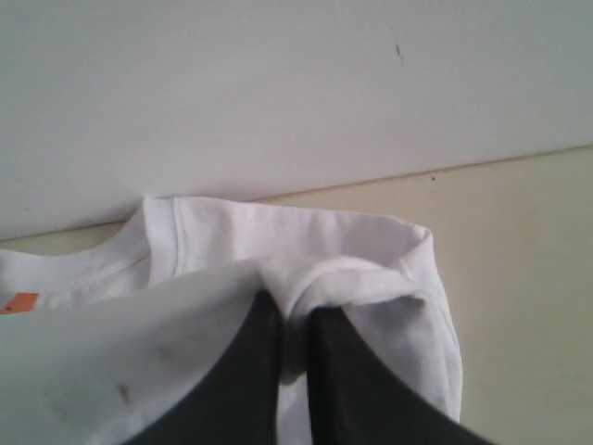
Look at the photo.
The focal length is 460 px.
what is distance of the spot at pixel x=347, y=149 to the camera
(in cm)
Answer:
23.5cm
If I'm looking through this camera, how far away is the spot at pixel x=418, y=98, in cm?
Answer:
20.0cm
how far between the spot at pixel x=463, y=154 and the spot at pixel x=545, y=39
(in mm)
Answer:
81mm
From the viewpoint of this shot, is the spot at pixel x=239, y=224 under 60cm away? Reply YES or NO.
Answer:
YES
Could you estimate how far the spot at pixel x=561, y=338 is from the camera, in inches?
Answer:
8.1in
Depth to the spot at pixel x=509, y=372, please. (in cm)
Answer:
20.3cm
